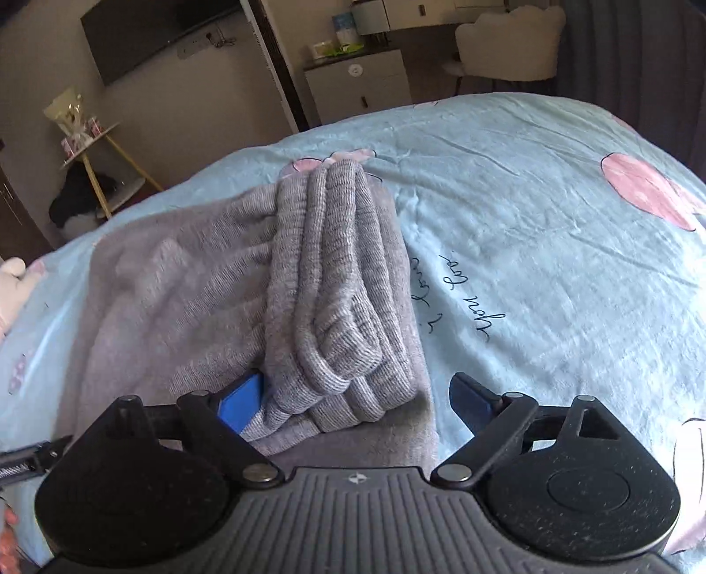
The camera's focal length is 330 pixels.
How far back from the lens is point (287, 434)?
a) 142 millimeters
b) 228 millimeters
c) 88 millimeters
a
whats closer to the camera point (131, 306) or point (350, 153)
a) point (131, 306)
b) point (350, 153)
a
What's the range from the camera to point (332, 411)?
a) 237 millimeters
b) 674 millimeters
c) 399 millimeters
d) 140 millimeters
d
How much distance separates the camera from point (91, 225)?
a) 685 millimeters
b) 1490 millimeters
b
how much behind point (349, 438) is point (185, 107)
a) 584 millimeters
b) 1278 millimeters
b
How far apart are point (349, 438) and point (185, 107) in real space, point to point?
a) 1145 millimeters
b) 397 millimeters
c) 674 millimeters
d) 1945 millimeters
d
